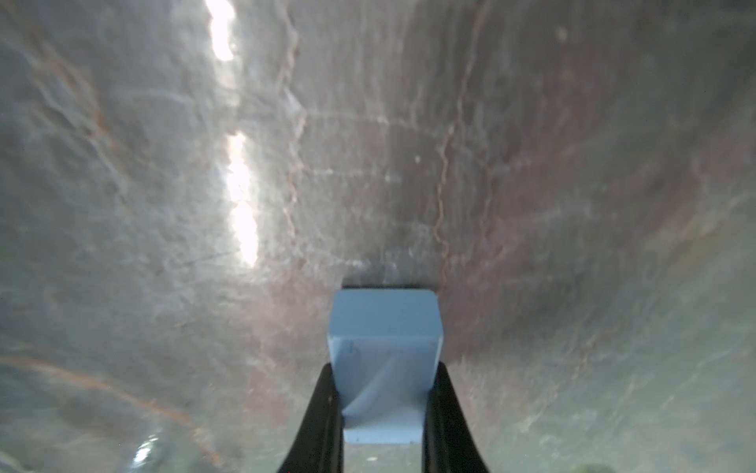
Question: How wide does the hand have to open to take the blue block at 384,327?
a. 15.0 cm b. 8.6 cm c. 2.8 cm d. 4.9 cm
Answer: c. 2.8 cm

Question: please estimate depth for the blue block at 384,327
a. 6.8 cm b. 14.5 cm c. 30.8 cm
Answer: a. 6.8 cm

